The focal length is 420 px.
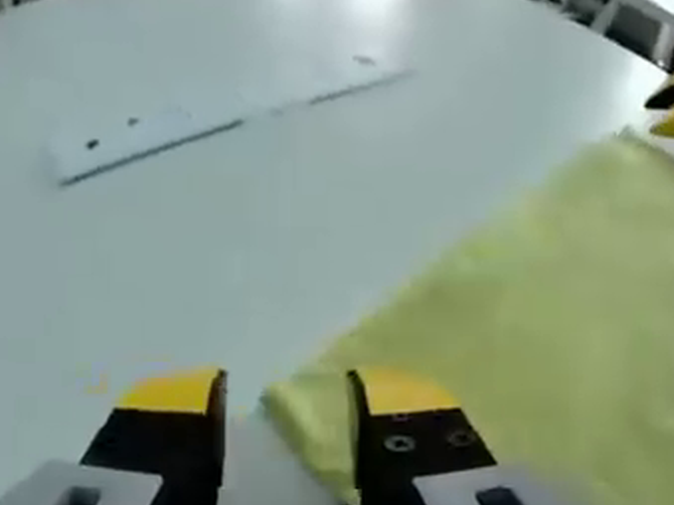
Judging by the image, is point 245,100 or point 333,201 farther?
point 245,100

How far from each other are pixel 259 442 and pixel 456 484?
0.089 meters

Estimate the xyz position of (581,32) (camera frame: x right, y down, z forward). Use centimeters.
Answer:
(39.3, -31.7, 51.0)

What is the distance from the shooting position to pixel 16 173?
22.0cm

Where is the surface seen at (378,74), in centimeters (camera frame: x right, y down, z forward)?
(3.8, -14.7, 33.1)

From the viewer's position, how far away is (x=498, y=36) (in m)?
0.432

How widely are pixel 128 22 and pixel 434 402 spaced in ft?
1.694

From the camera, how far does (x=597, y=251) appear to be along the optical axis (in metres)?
0.210

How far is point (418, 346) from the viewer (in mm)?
168

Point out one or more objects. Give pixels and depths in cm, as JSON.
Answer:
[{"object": "white tabletop", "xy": [28, 303], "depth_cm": 16.2}, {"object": "yellow garment", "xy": [565, 325], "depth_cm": 17.7}, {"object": "long white strip", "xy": [219, 114], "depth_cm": 27.3}]

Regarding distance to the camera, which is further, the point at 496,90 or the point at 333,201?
the point at 496,90

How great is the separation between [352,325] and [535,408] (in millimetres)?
86

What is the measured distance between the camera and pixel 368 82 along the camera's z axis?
1.050ft

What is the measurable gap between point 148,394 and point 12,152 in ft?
0.844

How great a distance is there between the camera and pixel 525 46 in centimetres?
42.2

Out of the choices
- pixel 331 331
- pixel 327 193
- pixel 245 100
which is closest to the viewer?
pixel 331 331

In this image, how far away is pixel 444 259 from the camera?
20.2cm

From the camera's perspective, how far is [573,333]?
174 mm
